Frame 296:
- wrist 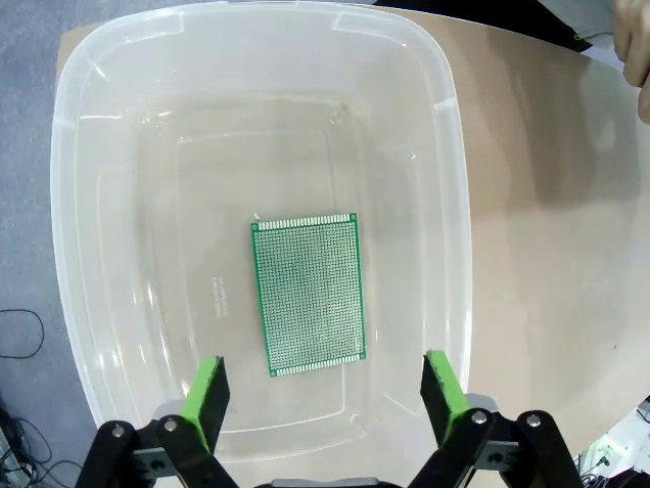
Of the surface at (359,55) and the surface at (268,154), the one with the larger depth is the surface at (268,154).
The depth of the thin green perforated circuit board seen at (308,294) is 10.7 inches.
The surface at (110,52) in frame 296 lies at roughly 5.7 inches from the camera.
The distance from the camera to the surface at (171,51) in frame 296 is 6.5 inches.
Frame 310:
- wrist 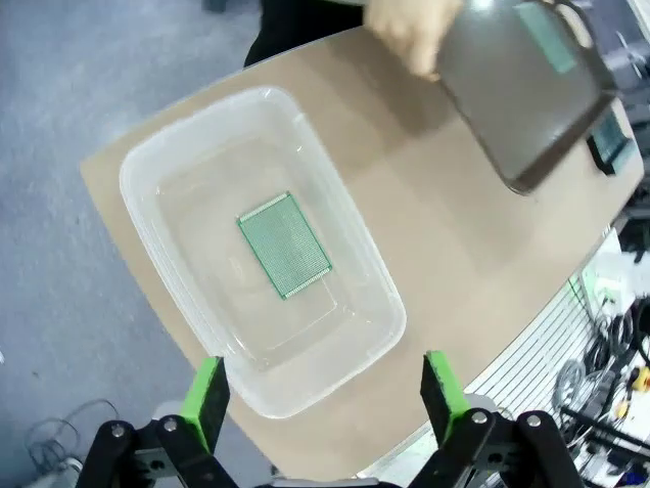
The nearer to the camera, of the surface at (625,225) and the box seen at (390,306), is the box seen at (390,306).
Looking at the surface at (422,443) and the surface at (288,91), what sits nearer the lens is the surface at (288,91).
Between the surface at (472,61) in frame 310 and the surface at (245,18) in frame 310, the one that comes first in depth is the surface at (472,61) in frame 310.
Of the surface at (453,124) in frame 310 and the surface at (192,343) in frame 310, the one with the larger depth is the surface at (453,124) in frame 310.
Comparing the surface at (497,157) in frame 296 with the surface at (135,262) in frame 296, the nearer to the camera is the surface at (135,262) in frame 296.
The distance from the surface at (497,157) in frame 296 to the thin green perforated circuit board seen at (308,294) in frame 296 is 8.3 inches.
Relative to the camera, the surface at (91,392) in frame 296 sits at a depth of 5.7 inches.
